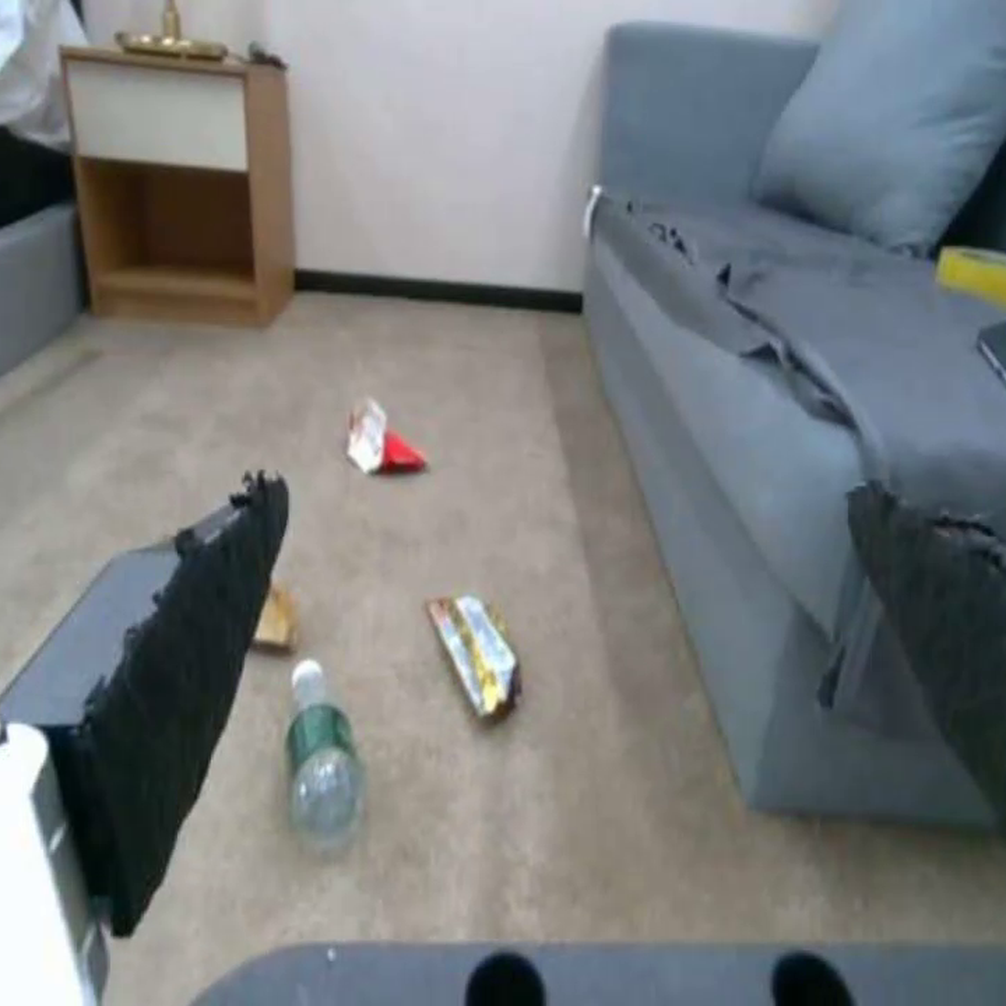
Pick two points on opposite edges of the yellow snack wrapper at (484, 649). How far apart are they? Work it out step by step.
Actual span ~ 6.6 cm
Opposite edges: (452, 665), (507, 639)
Span in pixels = sqrt((507 - 452)**2 + (665 - 639)**2) = 61 px
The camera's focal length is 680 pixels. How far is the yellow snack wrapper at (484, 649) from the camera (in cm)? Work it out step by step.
Depth = focal length * actual span / span in pixels = 680 * 6.6 / 61 = 73.6 cm
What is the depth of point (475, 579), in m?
0.91
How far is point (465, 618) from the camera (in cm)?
81.1
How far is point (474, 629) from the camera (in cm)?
79.6
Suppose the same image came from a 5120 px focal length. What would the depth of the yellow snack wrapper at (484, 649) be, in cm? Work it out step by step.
Depth = focal length * actual span / span in pixels = 5120 * 6.6 / 61 = 554.0 cm
